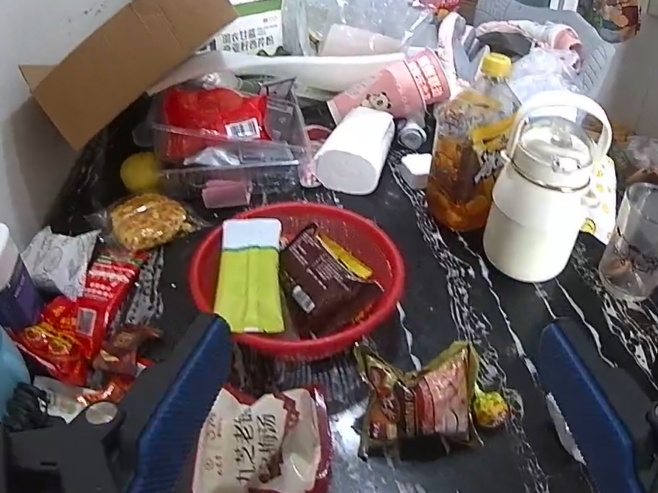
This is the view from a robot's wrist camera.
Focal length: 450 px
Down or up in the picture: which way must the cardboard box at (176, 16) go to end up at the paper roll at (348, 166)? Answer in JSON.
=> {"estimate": "down"}
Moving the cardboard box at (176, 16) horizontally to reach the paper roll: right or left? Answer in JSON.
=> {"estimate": "right"}
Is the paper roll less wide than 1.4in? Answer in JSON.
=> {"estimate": false}
